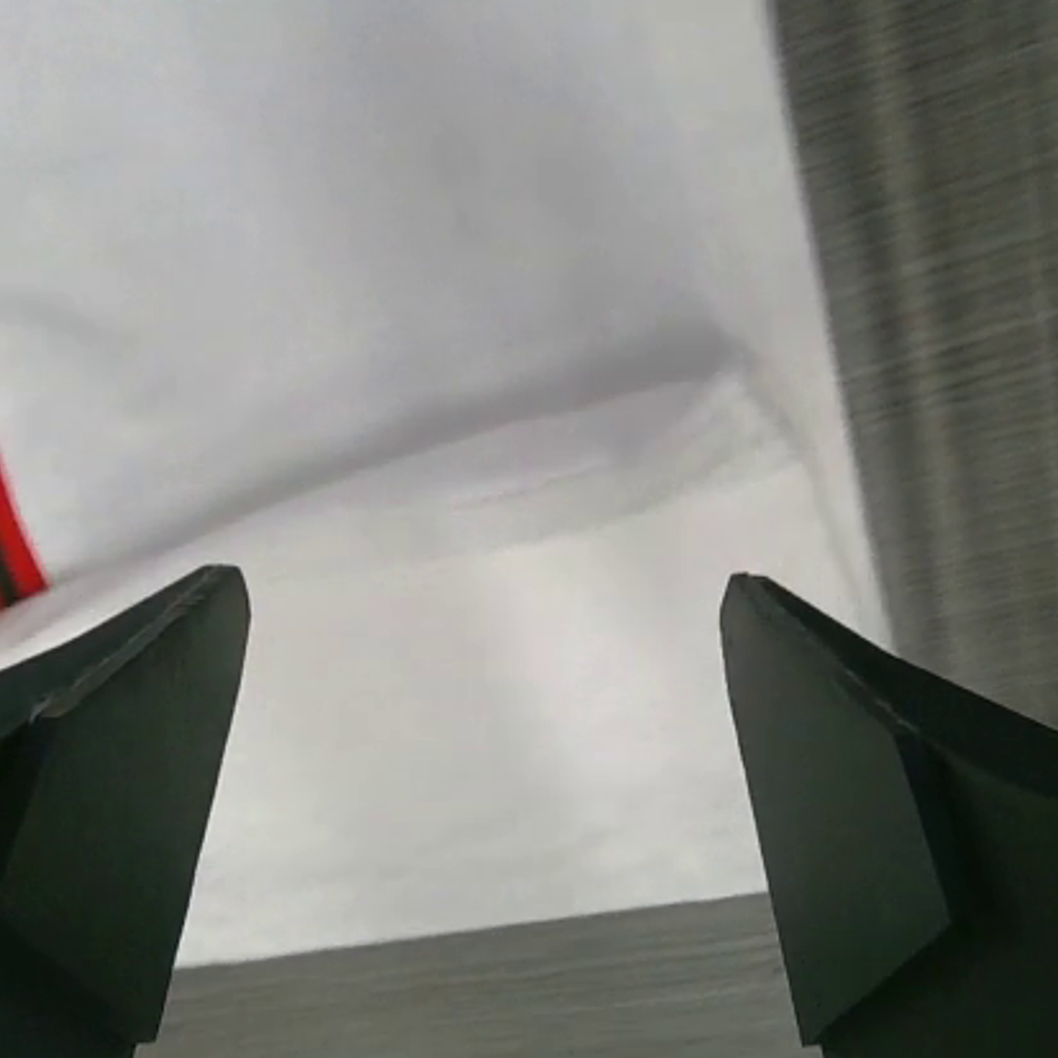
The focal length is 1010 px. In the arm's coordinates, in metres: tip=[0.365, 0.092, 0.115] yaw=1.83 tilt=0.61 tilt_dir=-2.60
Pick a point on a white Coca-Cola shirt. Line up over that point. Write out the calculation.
White Coca-Cola shirt: pixel (341, 206)
Where the gripper would land: (563, 432)
Gap right in the image: about -0.053 m
Gap up in the image: about 0.052 m
Image right, in the arm's axes = (cos(yaw), sin(yaw)) = (cos(1.83), sin(1.83)) = (-0.256, 0.967)
Image up, in the arm's axes = (-sin(yaw), cos(yaw)) = (-0.967, -0.256)
Move = gap right * image right + gap up * image up = -0.053 * (-0.256, 0.967) + 0.052 * (-0.967, -0.256) = (-0.037, -0.065) m
Goal = tip + move = (0.365, 0.092) + (-0.037, -0.065) = (0.328, 0.027) m
Length of the move = sqrt((-0.037)^2 + (-0.065)^2) = 0.075 m
Lined up before the move (within 0.02 m)? 0.075 >= 0.02, so no
